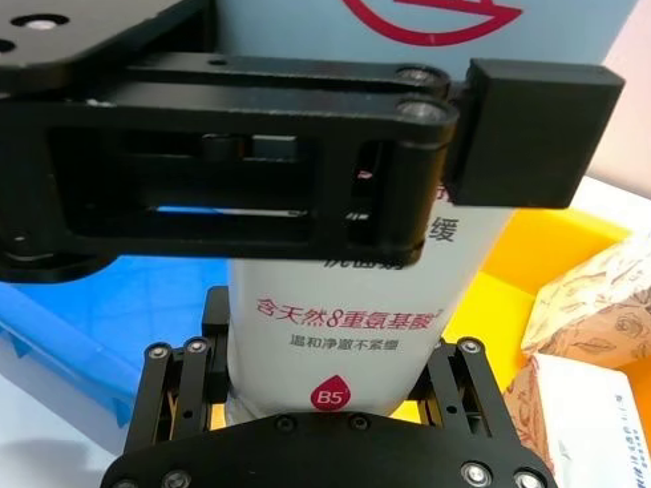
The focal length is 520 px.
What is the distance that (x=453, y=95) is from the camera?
77mm

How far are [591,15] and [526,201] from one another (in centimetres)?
2.8

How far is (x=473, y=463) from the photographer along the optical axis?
114 mm

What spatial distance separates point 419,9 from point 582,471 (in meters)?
0.154

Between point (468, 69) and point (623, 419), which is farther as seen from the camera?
point (623, 419)

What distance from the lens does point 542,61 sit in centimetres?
7.6

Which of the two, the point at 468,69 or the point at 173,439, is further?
the point at 173,439

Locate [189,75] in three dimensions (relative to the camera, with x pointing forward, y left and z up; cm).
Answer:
(6.6, 1.7, 2.2)

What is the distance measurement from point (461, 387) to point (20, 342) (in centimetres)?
23.9

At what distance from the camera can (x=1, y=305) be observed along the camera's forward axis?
0.224m

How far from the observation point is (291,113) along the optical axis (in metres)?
0.063

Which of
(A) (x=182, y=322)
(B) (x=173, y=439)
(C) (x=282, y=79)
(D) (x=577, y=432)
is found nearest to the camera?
(C) (x=282, y=79)

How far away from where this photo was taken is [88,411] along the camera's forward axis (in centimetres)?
26.6

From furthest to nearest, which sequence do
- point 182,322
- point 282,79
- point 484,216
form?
1. point 182,322
2. point 484,216
3. point 282,79

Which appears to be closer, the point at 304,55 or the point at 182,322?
the point at 304,55

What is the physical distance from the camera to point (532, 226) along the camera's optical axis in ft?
1.064

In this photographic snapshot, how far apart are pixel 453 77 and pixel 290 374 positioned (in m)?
0.075

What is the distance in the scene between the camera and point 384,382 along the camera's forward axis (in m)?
0.129

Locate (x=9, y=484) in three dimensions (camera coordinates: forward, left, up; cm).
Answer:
(23.6, 15.0, -11.5)

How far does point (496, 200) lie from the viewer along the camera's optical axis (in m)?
0.085

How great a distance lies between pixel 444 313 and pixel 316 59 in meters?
0.064

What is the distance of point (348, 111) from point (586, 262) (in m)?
0.295

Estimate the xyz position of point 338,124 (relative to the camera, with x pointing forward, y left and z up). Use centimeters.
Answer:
(6.5, -0.1, 1.5)
